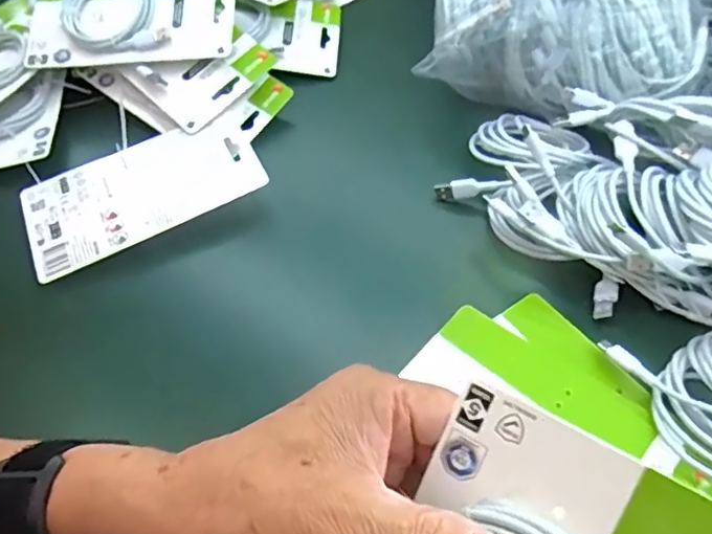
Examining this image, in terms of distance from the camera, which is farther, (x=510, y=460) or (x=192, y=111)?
(x=192, y=111)

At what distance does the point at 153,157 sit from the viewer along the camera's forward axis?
484mm

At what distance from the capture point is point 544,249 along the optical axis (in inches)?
16.25

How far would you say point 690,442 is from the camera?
340 mm

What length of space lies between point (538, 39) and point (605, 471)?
1.101 feet

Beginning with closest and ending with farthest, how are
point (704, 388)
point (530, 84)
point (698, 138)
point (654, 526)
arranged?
point (654, 526)
point (704, 388)
point (698, 138)
point (530, 84)

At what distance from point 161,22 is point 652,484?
1.589 feet

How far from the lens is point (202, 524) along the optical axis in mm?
207

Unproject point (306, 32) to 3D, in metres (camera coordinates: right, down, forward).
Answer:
(-0.048, -0.226, 0.571)

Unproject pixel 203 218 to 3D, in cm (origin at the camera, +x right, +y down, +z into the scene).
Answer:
(-11.6, -3.7, 45.0)

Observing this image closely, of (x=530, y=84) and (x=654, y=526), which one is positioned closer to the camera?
(x=654, y=526)

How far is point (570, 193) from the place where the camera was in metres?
0.417

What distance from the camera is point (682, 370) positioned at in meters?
0.365

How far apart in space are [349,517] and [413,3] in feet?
1.897

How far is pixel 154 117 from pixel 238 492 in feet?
1.298

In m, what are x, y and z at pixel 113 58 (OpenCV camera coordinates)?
(-0.209, -0.180, 0.506)

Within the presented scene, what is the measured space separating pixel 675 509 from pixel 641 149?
28.4 centimetres

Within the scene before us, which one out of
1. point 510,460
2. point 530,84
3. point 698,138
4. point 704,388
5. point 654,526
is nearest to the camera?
point 654,526

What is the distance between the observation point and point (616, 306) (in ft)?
1.313

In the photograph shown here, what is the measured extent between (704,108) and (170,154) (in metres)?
0.389

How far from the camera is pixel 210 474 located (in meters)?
0.217

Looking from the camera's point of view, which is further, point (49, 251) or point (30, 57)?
point (30, 57)

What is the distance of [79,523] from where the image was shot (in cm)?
22.6
